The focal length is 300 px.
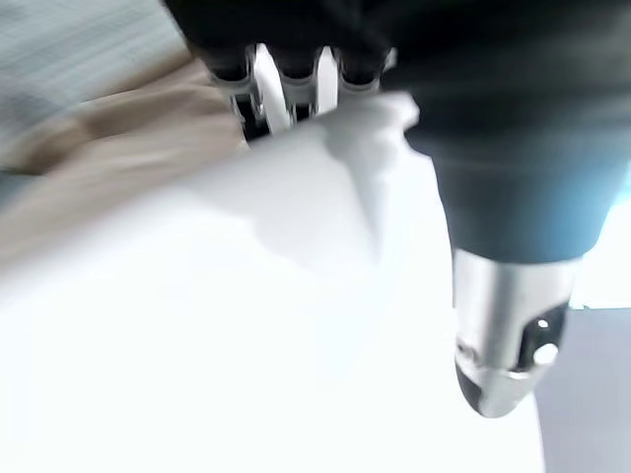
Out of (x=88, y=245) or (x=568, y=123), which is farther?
(x=88, y=245)

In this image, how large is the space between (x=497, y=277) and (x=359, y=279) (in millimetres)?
43

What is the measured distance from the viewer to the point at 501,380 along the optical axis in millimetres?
82

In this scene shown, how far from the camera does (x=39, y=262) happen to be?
73mm

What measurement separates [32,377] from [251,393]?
0.168 ft

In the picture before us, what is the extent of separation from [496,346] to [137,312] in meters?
0.092

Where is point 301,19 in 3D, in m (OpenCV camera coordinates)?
(-0.005, -0.055, 0.073)

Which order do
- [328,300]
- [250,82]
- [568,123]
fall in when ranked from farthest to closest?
[250,82] → [328,300] → [568,123]

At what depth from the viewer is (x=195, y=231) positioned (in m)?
0.084

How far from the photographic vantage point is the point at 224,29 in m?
0.084

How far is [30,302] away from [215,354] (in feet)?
0.143

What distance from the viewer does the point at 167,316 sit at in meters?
0.079

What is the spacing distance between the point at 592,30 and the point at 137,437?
121mm

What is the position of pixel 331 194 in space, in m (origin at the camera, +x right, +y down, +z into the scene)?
(0.003, -0.017, 0.097)

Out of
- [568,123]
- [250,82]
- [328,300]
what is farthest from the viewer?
[250,82]

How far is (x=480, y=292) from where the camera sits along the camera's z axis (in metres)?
0.073

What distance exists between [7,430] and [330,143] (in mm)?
111

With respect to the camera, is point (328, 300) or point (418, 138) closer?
point (418, 138)

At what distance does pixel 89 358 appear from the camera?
71 mm

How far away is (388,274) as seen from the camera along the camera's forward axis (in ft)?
0.353

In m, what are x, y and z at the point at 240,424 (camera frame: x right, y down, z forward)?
(-0.025, 0.054, 0.090)

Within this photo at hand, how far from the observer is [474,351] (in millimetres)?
83

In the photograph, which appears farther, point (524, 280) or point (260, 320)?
point (260, 320)
